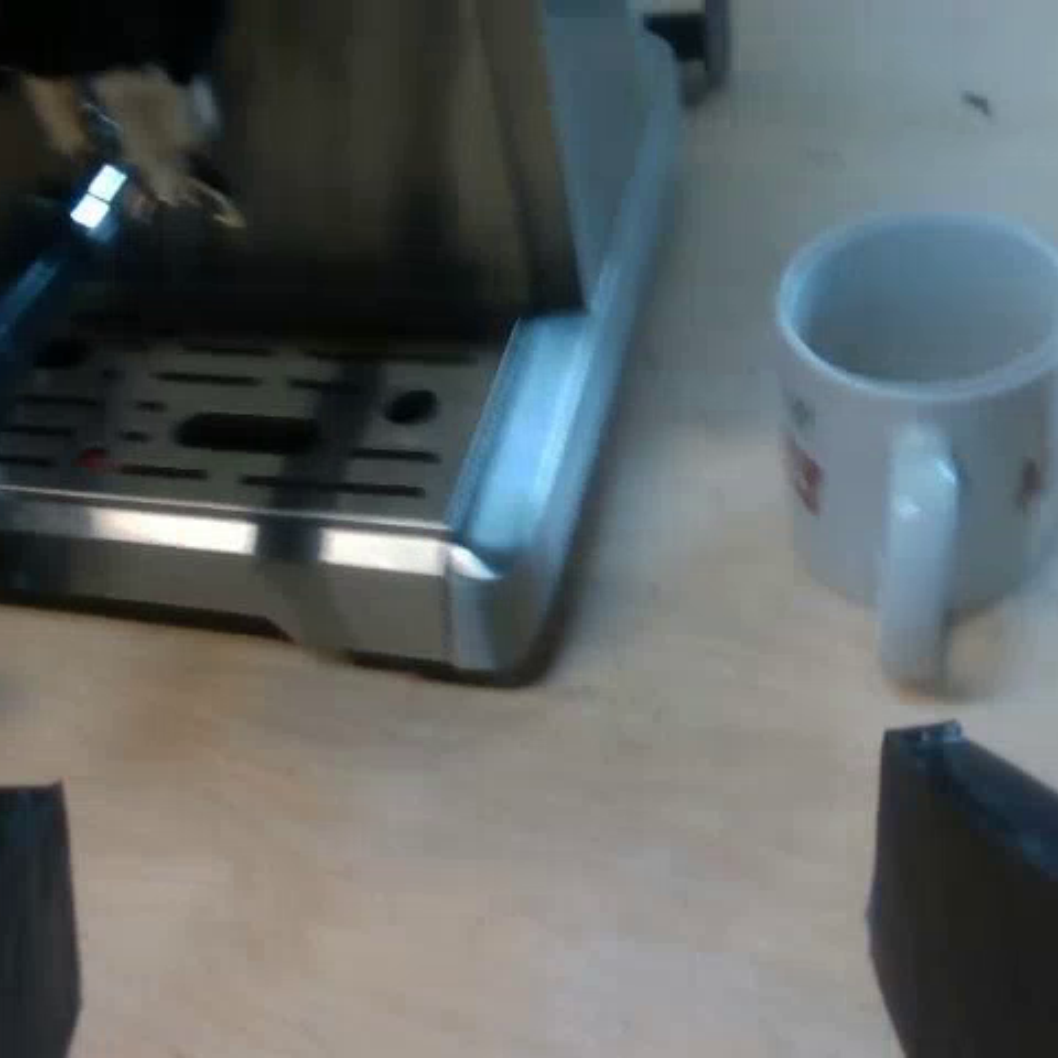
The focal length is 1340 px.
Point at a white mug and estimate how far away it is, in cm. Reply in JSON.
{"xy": [920, 419], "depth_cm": 36.8}
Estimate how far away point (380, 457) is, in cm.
44.6
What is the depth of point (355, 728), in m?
0.447
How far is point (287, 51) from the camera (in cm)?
44.1
